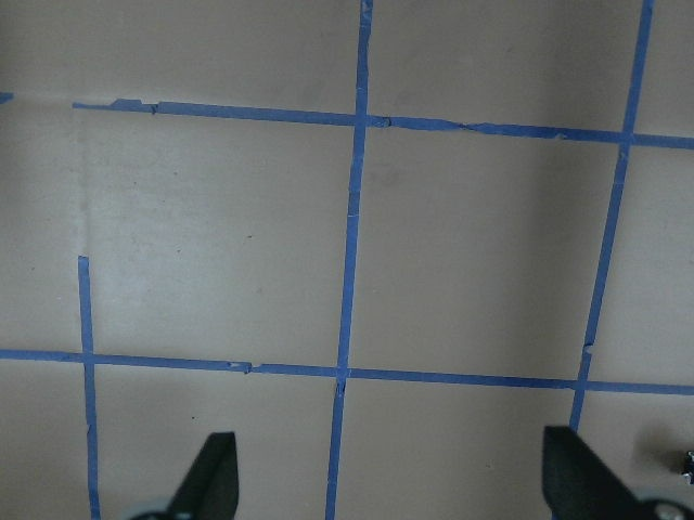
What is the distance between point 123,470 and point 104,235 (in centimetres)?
24.6

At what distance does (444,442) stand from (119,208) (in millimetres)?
388

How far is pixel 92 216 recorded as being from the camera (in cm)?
45.4

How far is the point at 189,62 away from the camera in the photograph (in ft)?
1.401

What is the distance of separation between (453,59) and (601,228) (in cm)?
20.6

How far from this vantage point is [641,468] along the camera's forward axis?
523 millimetres

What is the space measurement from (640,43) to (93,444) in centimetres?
63.8

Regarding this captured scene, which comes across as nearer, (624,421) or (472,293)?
(472,293)

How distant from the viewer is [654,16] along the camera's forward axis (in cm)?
42.5

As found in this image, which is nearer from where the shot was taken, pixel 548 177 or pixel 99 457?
pixel 548 177

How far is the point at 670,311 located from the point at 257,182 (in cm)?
41.3

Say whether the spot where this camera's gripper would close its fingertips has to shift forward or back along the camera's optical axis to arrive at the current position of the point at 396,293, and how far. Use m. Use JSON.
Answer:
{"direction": "forward", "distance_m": 0.316}

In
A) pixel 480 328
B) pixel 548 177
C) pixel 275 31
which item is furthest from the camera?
pixel 480 328

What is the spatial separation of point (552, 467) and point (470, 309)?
1.139 ft

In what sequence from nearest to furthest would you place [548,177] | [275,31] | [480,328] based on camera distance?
1. [275,31]
2. [548,177]
3. [480,328]

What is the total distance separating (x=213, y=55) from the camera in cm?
42.6

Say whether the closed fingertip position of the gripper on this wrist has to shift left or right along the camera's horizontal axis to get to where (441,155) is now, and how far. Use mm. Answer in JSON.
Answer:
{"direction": "right", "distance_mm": 68}

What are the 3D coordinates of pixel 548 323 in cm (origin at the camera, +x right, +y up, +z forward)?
(18.9, -6.5, 48.5)

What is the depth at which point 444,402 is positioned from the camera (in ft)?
1.647

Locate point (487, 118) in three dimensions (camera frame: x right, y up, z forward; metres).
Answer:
(0.118, 0.122, 0.442)

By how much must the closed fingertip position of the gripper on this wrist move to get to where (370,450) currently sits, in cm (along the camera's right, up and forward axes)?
(0.7, -13.8, 35.3)

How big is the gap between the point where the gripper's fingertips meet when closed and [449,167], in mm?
332

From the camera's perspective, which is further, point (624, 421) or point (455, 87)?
point (624, 421)

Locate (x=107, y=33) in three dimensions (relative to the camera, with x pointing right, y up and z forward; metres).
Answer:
(-0.207, 0.188, 0.420)

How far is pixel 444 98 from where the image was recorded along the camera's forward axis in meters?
0.437

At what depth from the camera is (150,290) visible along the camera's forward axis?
1.546ft

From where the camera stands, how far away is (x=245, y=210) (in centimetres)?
45.6
